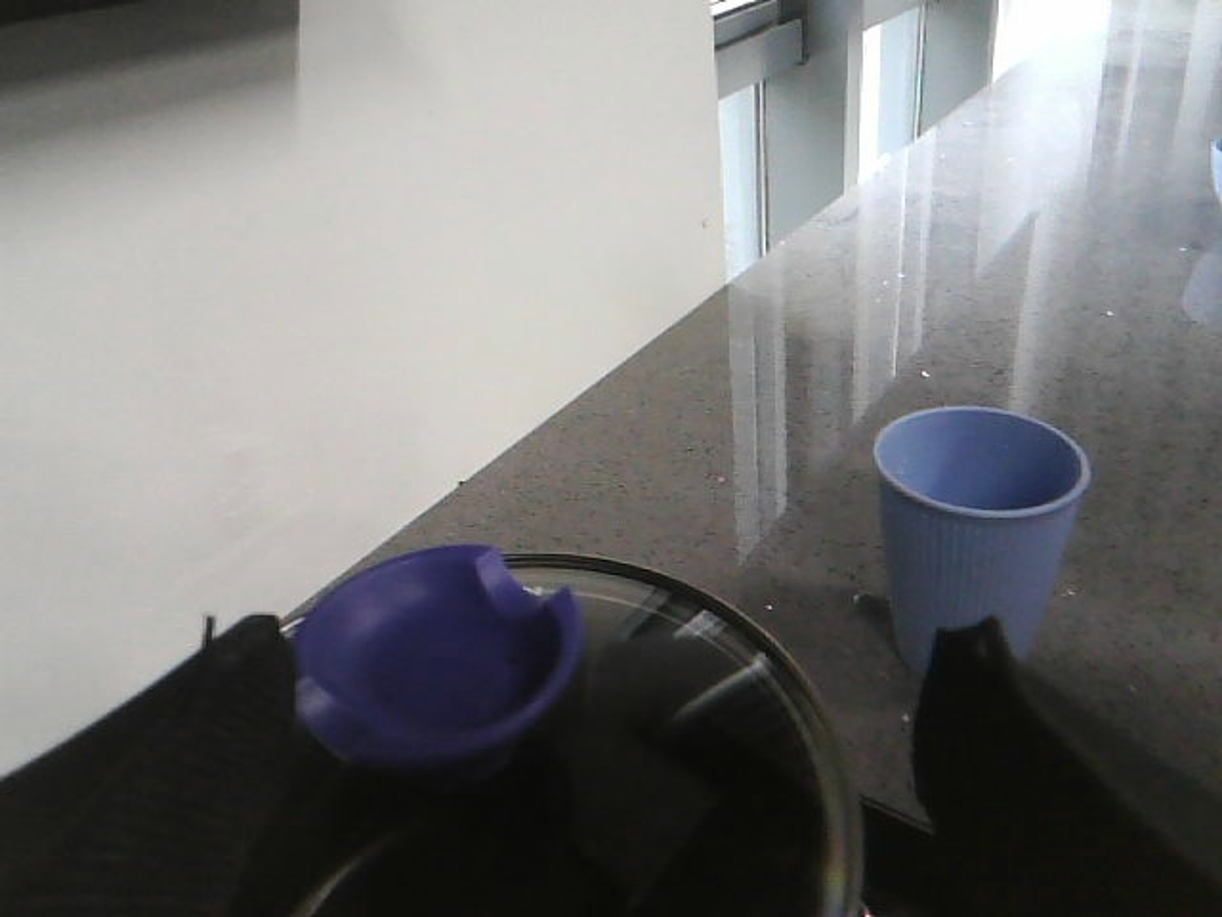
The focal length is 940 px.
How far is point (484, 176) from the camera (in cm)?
54.5
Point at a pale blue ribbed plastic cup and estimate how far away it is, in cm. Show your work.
Position in the image: (982, 486)
Edge pixels: (975, 407), (1000, 622)
Size in the image = sqrt((1000 - 975)^2 + (622 - 407)^2) = 216 px
True size: about 9.4 cm
Distance = focal length * true size / size in the image = 940 * 9.4 / 216 = 40.9 cm
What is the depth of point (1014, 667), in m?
0.100
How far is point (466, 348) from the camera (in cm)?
56.1
